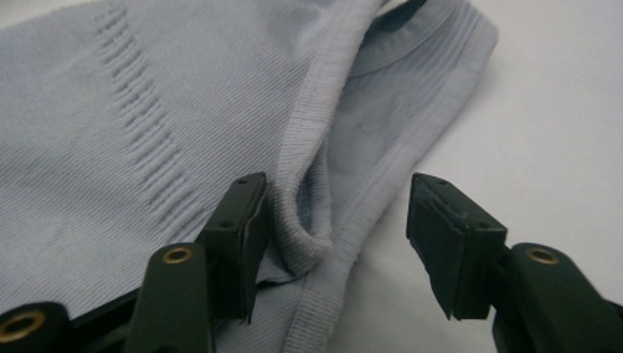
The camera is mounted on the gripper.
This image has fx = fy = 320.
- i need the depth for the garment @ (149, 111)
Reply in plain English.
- Depth: 141 mm.
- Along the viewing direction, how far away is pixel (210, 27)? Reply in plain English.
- 161 mm from the camera.
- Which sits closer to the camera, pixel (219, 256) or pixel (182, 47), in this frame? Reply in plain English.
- Pixel (219, 256), I think.
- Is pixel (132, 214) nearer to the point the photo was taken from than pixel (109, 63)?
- Yes.
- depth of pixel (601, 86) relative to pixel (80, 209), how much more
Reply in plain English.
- Looks like 54 mm.
